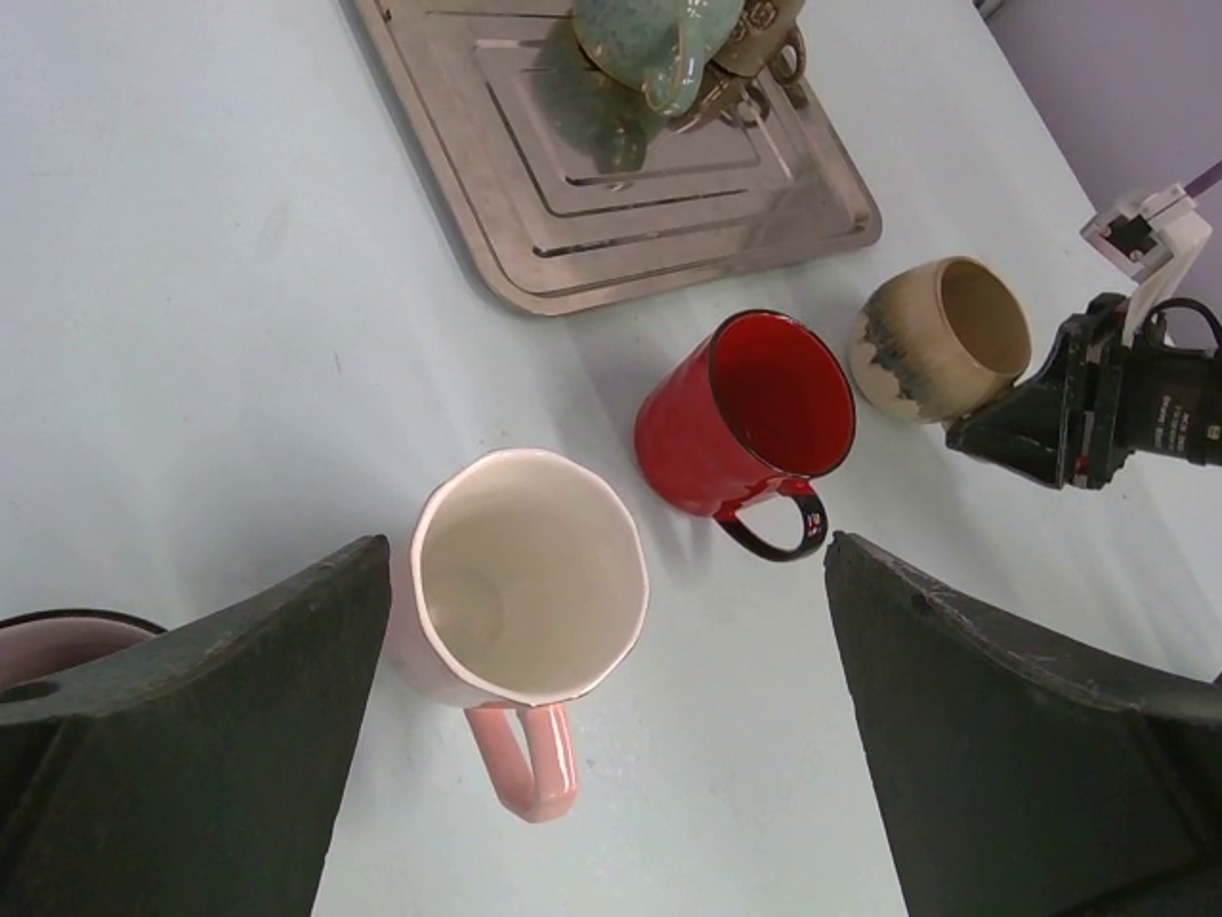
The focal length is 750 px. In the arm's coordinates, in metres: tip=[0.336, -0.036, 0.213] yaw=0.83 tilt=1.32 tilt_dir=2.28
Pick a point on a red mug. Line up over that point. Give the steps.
Red mug: at (732, 444)
Where the gripper would land: (418, 676)
Offset right in the picture ≈ 0.118 m
Offset up in the picture ≈ 0.100 m
Picture right, in the arm's axes = (cos(yaw), sin(yaw)) = (cos(0.83), sin(0.83)) = (0.675, 0.738)
Picture up, in the arm's axes = (-sin(yaw), cos(yaw)) = (-0.738, 0.675)
Move = offset right × picture right + offset up × picture up = 0.118 × (0.675, 0.738) + 0.100 × (-0.738, 0.675) = (0.006, 0.155) m
Goal = tip + move = (0.336, -0.036) + (0.006, 0.155) = (0.342, 0.119) m
Length of the move = √(0.006² + 0.155²) = 0.155 m
Lined up before the move (within 0.02 m)? 0.155 ≥ 0.02, so no
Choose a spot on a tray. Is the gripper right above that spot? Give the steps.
Tray: at (587, 201)
Where the gripper would land: (418, 676)
Offset right in the picture ≈ 0.075 m
Offset up in the picture ≈ 0.285 m
Picture right, in the arm's axes = (cos(yaw), sin(yaw)) = (cos(0.83), sin(0.83)) = (0.675, 0.738)
Picture up, in the arm's axes = (-sin(yaw), cos(yaw)) = (-0.738, 0.675)
Move = offset right × picture right + offset up × picture up = 0.075 × (0.675, 0.738) + 0.285 × (-0.738, 0.675) = (-0.160, 0.248) m
Goal = tip + move = (0.336, -0.036) + (-0.160, 0.248) = (0.176, 0.212) m
Length of the move = √((-0.160)² + 0.248²) = 0.295 m
Lined up (within 0.02 m)? 0.295 ≥ 0.02, so no
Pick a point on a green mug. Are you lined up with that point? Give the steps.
Green mug: at (655, 46)
Where the gripper would land: (418, 676)
Offset right in the picture ≈ 0.102 m
Offset up in the picture ≈ 0.386 m
Picture right, in the arm's axes = (cos(yaw), sin(yaw)) = (cos(0.83), sin(0.83)) = (0.675, 0.738)
Picture up, in the arm's axes = (-sin(yaw), cos(yaw)) = (-0.738, 0.675)
Move = offset right × picture right + offset up × picture up = 0.102 × (0.675, 0.738) + 0.386 × (-0.738, 0.675) = (-0.216, 0.336) m
Goal = tip + move = (0.336, -0.036) + (-0.216, 0.336) = (0.120, 0.300) m
Length of the move = √((-0.216)² + 0.336²) = 0.399 m
Lined up (within 0.02 m)? 0.399 ≥ 0.02, so no
